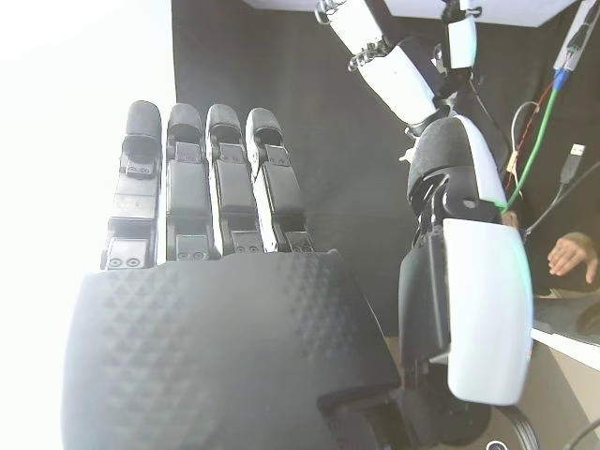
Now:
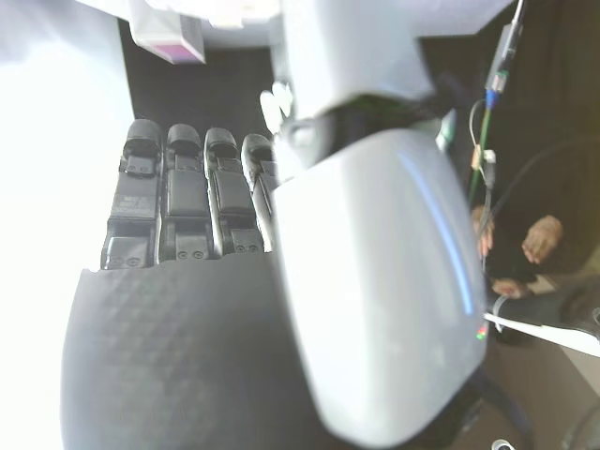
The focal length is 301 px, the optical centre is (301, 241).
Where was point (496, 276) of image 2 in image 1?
hidden
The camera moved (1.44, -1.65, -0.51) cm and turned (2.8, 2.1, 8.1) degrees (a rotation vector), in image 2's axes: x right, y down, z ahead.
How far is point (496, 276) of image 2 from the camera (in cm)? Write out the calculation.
In image 1: hidden, so can't triangulate
Depth ~ 56.0 cm
